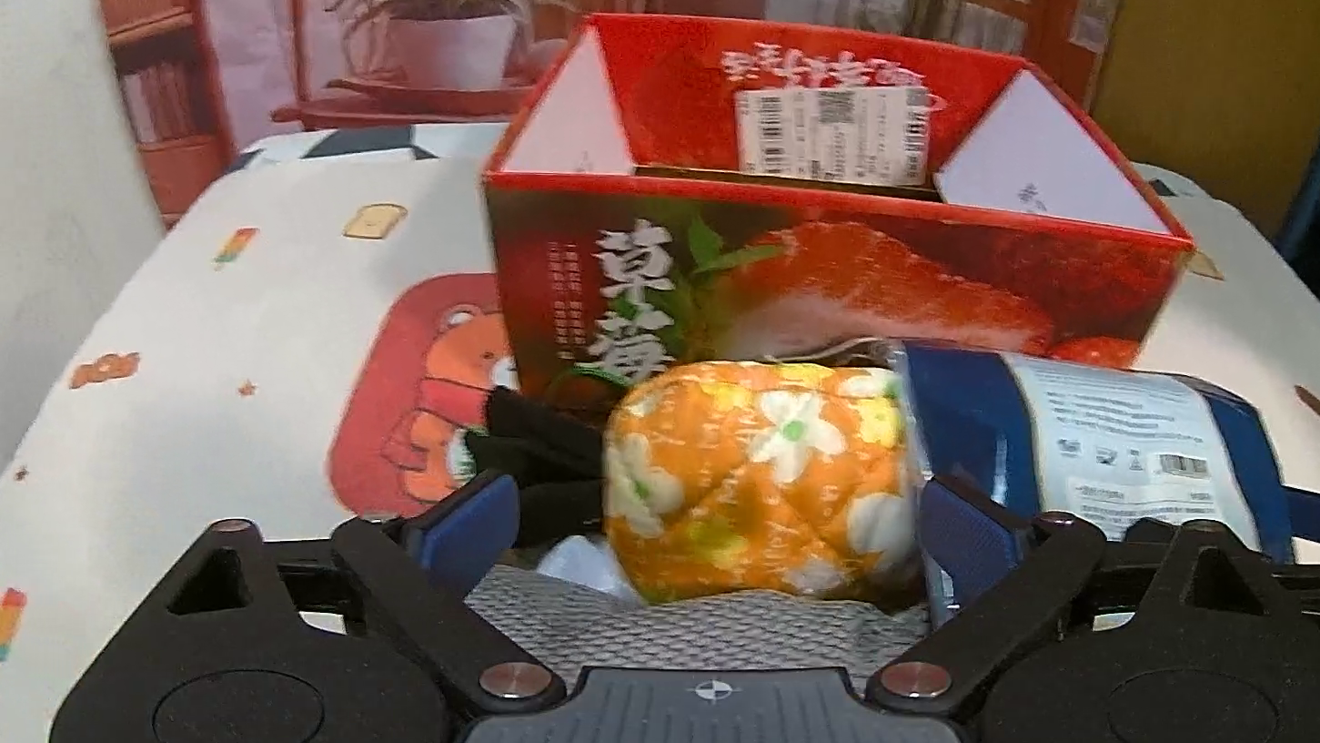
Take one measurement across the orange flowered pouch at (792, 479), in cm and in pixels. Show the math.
Physical span: about 9.2 cm
Opposite edges: (607, 482), (901, 478)
Apparent span = sqrt((901 - 607)^2 + (482 - 478)^2) = 294 px
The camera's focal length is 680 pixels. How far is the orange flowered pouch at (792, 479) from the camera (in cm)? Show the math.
Distance from the camera = focal length * physical span / apparent span = 680 * 9.2 / 294 = 21.3 cm
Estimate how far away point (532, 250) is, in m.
0.260
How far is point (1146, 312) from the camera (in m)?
0.267
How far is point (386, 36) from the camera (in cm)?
62.6
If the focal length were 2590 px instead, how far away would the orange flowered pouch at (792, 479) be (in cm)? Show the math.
Distance from the camera = focal length * physical span / apparent span = 2590 * 9.2 / 294 = 81.0 cm
